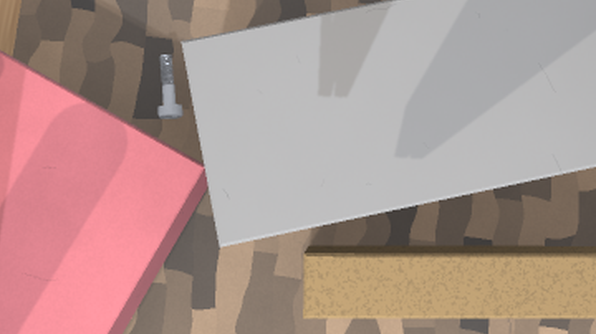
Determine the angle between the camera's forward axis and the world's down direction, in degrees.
5

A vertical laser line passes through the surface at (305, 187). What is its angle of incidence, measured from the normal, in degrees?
0

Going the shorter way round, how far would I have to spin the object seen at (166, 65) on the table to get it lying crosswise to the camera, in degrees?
83

